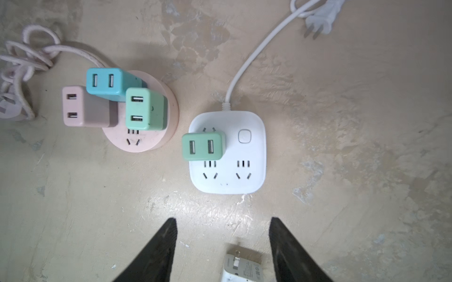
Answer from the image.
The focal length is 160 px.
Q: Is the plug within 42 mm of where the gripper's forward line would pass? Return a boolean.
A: True
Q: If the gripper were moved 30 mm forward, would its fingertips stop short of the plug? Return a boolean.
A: True
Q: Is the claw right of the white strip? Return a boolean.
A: False
